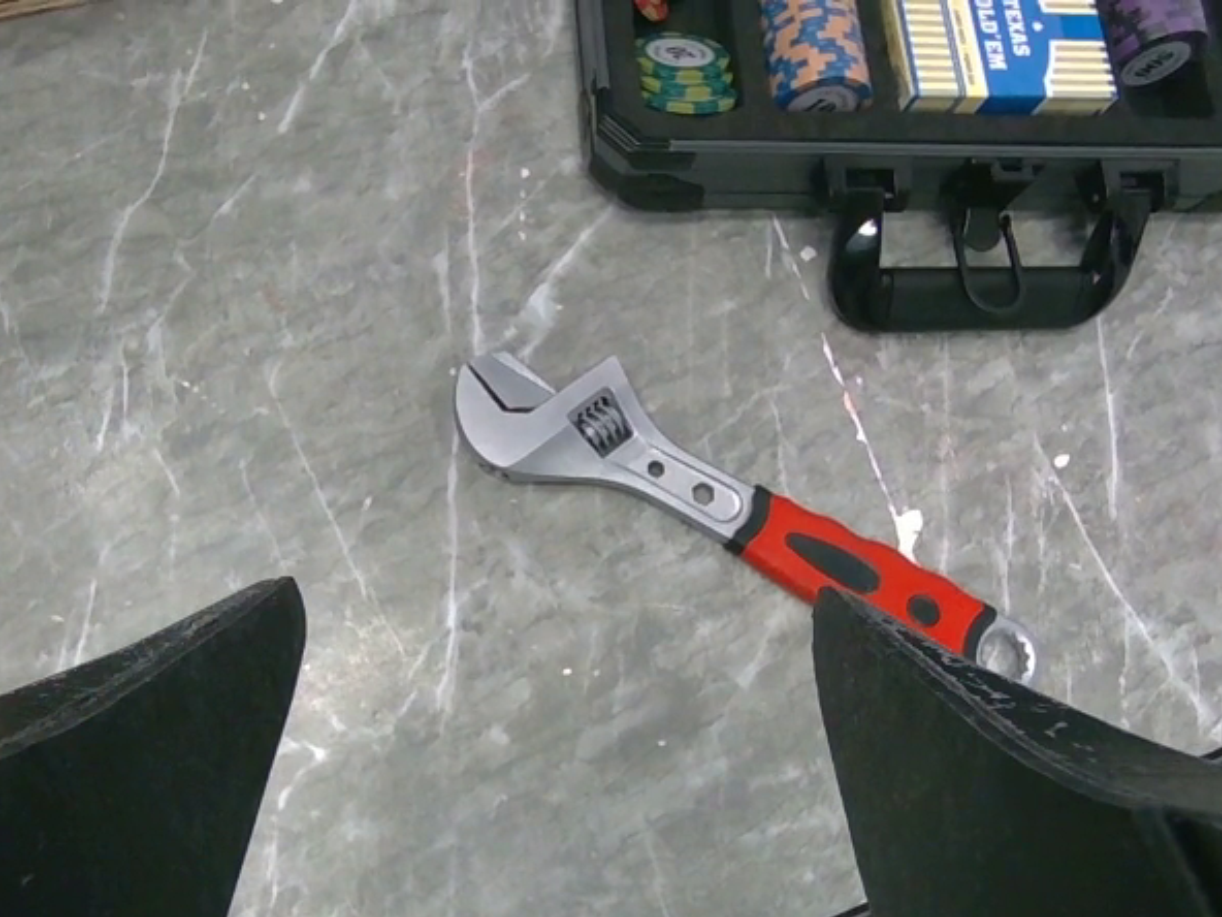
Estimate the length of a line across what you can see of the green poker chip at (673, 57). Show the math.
Actual size ≈ 3.7 cm
Opposite edges: (637, 52), (729, 65)
Size in the image = √((729 - 637)² + (65 - 52)²) = 93 px
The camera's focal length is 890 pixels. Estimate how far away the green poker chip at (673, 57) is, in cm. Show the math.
Distance = focal length × actual size / size in the image = 890 × 3.7 / 93 = 35.4 cm
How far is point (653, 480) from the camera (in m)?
0.347
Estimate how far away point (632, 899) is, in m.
0.322
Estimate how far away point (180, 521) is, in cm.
32.8
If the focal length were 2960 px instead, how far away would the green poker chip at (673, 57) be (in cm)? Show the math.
Distance = focal length × actual size / size in the image = 2960 × 3.7 / 93 = 117.8 cm
